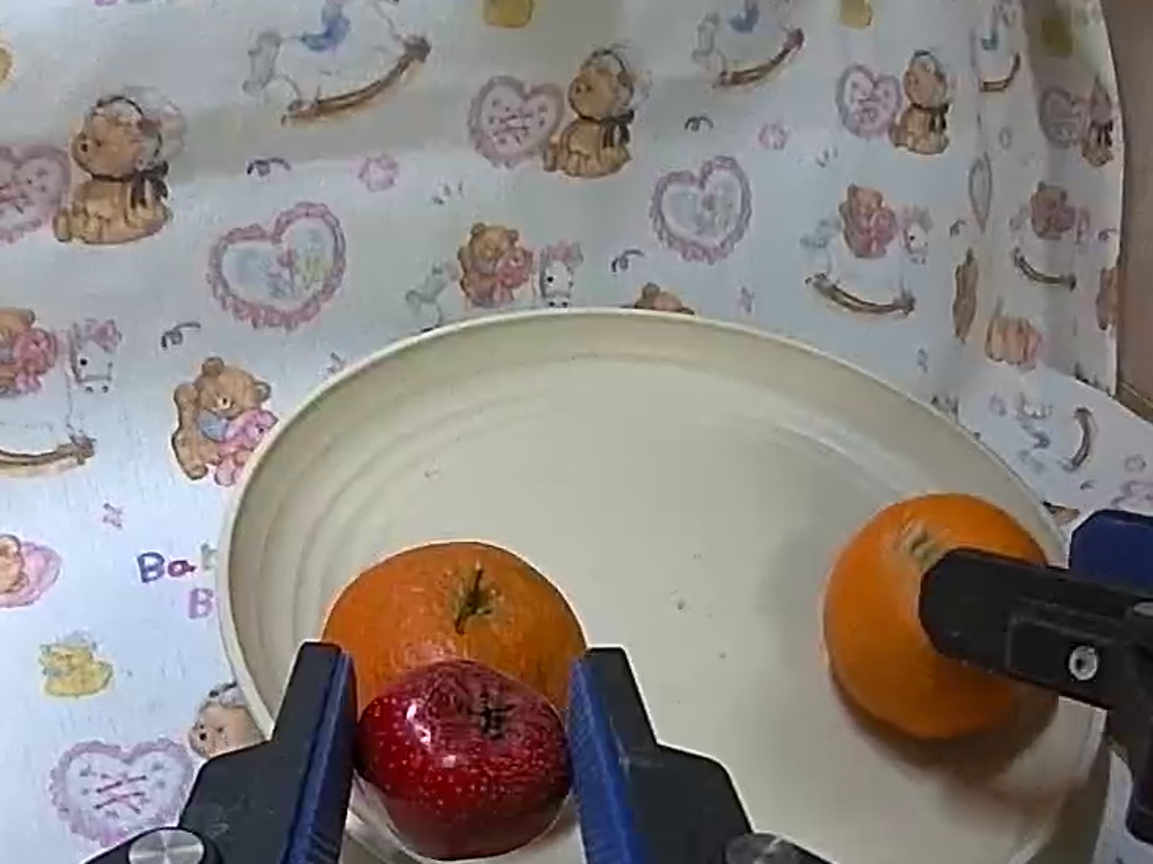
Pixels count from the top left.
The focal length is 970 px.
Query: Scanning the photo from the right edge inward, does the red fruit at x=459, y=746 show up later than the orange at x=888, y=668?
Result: yes
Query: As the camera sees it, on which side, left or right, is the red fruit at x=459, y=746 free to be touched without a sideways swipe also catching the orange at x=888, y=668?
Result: left
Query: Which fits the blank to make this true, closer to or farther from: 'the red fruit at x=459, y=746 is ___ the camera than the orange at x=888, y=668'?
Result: closer to
